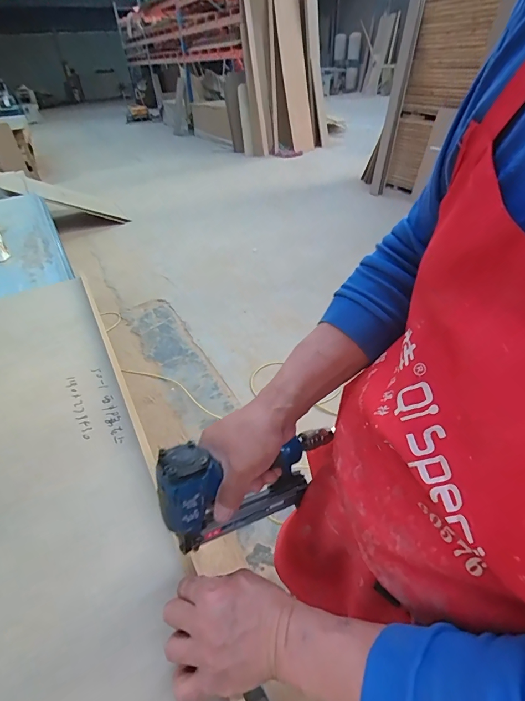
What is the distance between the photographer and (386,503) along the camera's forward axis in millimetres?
327

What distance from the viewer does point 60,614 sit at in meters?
0.419

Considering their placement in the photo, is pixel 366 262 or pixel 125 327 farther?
pixel 125 327

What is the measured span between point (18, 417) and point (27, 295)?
0.499m

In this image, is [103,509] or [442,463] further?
[103,509]

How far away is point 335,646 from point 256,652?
83 mm

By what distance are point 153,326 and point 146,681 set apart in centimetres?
230.5

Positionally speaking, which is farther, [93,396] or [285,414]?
[93,396]

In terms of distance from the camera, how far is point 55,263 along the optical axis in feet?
4.180

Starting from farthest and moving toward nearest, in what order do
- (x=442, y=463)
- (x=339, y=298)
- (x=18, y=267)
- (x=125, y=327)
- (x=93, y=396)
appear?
(x=125, y=327), (x=18, y=267), (x=93, y=396), (x=339, y=298), (x=442, y=463)

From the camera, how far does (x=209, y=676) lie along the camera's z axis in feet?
1.082

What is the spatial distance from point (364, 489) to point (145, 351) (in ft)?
7.076

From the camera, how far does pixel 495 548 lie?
0.682 feet

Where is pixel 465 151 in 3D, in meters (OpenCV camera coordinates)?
(0.139, -0.136, 0.249)

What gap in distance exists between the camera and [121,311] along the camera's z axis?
2759 millimetres

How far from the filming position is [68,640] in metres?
0.401

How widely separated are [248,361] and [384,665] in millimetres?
1923

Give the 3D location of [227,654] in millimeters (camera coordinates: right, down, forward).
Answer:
(-32, 280, 336)

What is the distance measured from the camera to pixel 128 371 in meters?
2.153

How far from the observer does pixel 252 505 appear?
456 mm

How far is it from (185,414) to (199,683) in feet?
5.201

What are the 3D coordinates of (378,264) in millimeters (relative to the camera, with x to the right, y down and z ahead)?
(134, -99, 420)

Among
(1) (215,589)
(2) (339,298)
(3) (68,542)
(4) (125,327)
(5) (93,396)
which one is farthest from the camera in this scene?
(4) (125,327)
